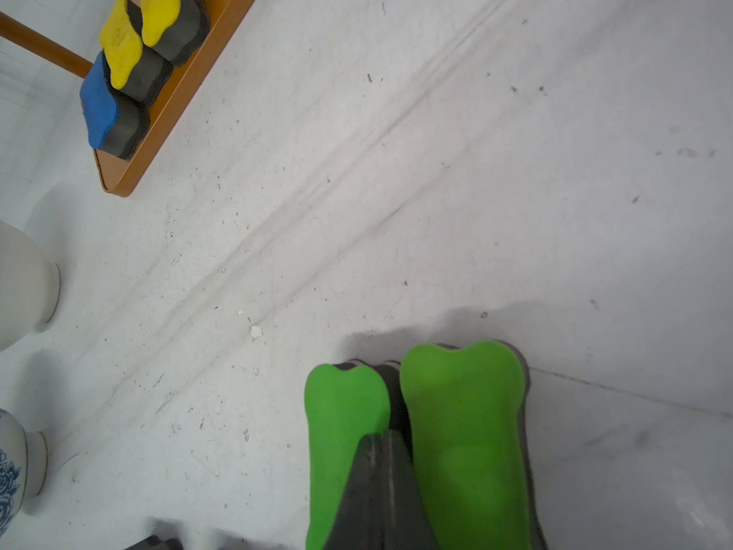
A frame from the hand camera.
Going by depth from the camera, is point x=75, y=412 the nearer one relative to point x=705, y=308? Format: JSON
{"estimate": false}
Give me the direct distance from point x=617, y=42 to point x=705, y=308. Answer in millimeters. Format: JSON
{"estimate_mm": 81}
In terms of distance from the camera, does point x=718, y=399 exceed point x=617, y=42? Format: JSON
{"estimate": false}
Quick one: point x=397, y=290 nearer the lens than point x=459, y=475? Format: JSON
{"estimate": false}
